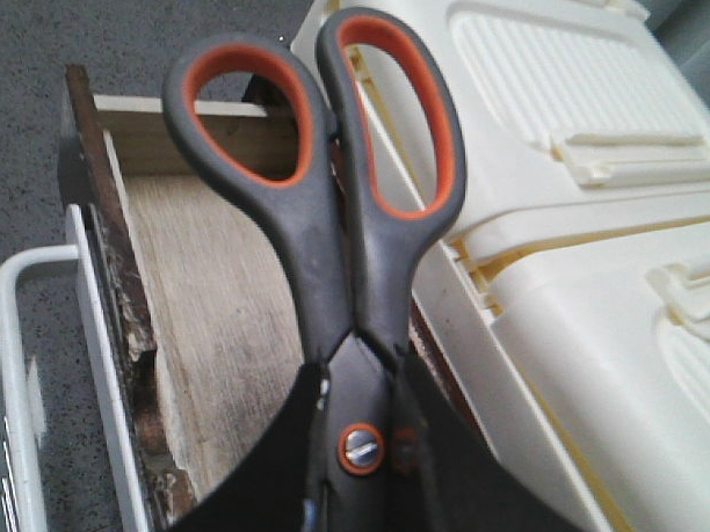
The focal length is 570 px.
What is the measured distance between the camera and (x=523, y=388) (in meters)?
0.19

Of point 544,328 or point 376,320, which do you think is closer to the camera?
point 376,320

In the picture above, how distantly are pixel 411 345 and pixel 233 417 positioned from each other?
9.2 cm

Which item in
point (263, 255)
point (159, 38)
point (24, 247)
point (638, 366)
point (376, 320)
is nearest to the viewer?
point (376, 320)

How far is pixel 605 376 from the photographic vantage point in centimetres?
17.2

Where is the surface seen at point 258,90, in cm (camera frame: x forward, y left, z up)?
(30.2, 5.2, 9.4)

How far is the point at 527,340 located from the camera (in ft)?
0.62

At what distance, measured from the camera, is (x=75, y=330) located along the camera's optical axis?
1.226ft

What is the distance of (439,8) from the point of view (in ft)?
0.79

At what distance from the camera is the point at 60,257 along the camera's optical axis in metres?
0.22

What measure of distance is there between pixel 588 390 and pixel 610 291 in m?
0.04

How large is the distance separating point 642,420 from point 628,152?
132 millimetres

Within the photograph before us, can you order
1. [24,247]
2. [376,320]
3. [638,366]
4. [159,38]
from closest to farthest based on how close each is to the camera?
1. [376,320]
2. [638,366]
3. [24,247]
4. [159,38]

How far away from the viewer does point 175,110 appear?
12.1 centimetres

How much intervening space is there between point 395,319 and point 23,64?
19.11 inches

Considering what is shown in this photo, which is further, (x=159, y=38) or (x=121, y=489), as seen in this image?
(x=159, y=38)

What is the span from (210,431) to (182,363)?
0.03 m

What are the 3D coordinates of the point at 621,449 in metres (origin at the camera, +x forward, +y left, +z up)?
(0.167, -0.077, -0.053)

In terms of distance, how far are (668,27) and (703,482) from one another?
25.86 inches

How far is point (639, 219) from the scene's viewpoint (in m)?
0.23

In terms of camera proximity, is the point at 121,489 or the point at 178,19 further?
the point at 178,19

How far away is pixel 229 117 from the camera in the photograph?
0.953 ft

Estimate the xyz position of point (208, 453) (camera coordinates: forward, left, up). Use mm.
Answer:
(246, 62, -80)
